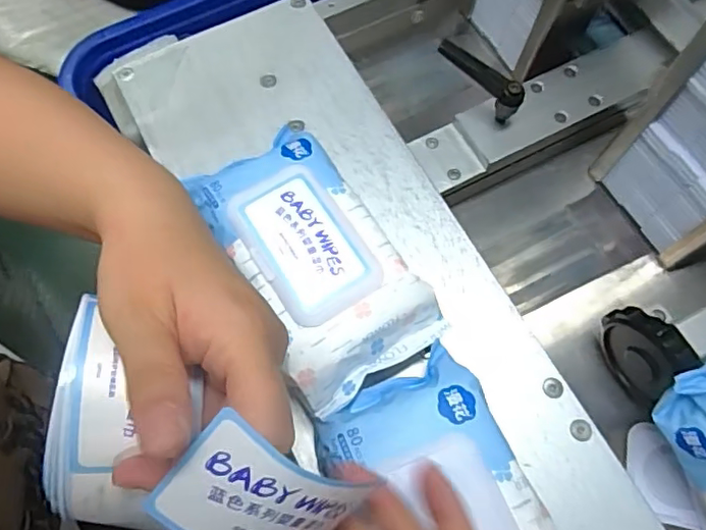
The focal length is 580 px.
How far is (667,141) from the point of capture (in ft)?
1.372

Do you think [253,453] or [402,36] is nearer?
[253,453]

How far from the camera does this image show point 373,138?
0.453 metres

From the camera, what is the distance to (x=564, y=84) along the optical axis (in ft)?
1.576

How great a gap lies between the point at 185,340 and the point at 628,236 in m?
0.409

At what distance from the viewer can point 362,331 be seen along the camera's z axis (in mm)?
340

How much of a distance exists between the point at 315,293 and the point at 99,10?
931 mm

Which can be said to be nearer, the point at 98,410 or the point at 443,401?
the point at 98,410

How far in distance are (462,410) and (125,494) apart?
0.583 feet

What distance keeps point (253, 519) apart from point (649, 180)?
38.6 centimetres

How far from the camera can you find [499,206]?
0.487 metres

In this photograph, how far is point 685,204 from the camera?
42.6cm

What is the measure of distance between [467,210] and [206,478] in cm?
34.8

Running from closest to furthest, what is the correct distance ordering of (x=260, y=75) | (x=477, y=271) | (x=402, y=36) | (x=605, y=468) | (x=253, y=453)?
(x=253, y=453)
(x=605, y=468)
(x=477, y=271)
(x=260, y=75)
(x=402, y=36)

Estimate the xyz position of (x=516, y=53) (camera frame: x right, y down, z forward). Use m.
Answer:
(0.142, -0.185, 0.521)

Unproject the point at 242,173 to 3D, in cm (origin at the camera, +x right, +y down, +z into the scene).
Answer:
(-7.2, -5.9, 37.5)

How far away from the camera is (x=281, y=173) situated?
0.367m

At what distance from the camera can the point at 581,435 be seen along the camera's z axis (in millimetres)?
381

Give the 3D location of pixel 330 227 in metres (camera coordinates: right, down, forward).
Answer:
(-0.014, -0.023, 0.353)

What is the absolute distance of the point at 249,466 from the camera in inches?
7.28

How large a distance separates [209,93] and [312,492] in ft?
1.187

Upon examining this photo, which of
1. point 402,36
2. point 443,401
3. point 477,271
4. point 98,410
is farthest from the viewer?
point 402,36

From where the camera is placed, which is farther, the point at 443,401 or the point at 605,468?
the point at 605,468
